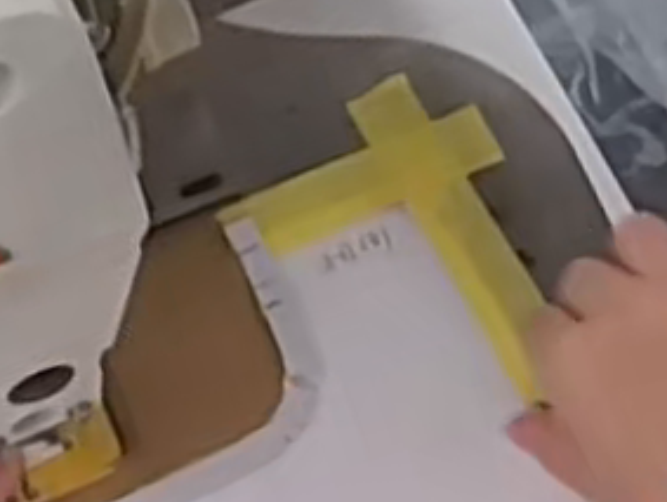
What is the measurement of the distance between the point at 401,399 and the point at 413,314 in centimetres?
3.1

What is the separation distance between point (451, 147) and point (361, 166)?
33mm

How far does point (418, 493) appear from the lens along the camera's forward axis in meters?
0.497

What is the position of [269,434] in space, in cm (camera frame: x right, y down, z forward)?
(-2.1, 6.0, 50.6)

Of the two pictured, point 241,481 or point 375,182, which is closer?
point 241,481

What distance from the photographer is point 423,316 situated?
20.58 inches

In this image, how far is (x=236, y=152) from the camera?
0.550m

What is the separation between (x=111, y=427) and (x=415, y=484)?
0.327ft

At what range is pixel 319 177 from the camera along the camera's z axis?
55.1 cm

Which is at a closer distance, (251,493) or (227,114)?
(251,493)

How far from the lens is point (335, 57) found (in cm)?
56.6

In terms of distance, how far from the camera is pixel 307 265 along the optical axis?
534 millimetres

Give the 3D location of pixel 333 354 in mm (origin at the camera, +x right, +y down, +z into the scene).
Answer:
(0, 34, 518)

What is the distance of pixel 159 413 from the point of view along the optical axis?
507 mm

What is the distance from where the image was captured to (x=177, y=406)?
0.509 m

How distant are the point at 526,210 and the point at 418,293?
0.175ft

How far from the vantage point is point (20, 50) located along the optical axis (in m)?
0.280

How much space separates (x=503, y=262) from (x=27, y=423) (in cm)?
18.8

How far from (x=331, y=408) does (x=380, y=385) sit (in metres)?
0.018

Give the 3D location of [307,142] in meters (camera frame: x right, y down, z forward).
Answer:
(-0.009, -0.039, 0.557)
